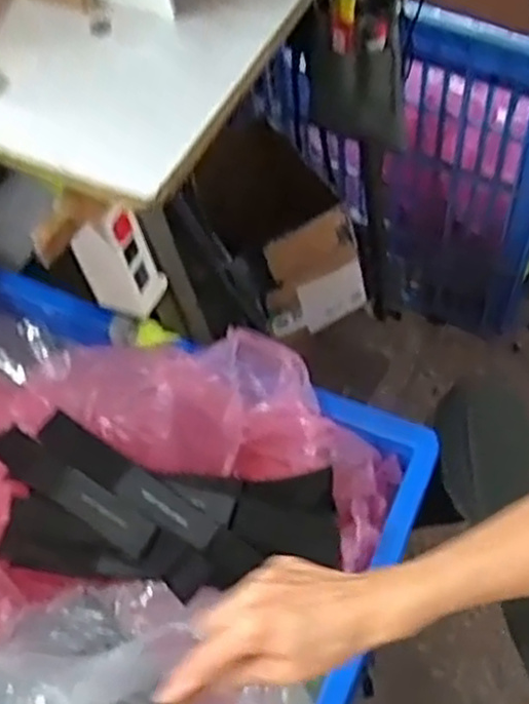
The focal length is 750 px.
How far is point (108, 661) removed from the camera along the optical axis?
0.555 metres

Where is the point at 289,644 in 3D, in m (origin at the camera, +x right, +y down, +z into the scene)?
(0.013, 0.172, 0.419)

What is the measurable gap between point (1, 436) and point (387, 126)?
1.882 feet

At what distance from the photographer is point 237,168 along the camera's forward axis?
3.184ft

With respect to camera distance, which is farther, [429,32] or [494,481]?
[429,32]

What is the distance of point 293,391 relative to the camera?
28.42 inches

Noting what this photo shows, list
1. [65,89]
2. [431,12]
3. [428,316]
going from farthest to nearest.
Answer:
[428,316] > [431,12] > [65,89]

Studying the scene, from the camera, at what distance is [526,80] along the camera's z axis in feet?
3.102

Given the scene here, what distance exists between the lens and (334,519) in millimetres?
657

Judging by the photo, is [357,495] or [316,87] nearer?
[357,495]

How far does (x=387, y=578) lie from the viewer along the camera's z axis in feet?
1.397

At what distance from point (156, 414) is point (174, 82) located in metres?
0.267

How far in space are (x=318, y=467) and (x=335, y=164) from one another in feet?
2.082

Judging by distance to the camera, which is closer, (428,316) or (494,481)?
(494,481)

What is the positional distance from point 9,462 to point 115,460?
0.115m

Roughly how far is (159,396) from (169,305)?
106 millimetres

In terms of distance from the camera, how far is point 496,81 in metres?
0.970

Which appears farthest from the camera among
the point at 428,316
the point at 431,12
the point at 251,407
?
the point at 428,316

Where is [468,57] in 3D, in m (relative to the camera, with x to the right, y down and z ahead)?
(0.245, -0.332, 0.953)

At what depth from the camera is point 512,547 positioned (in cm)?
40.0

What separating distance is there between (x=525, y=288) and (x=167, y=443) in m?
0.780

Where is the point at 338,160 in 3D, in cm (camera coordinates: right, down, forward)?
(11.5, -26.6, 118.4)

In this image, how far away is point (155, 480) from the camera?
688 mm
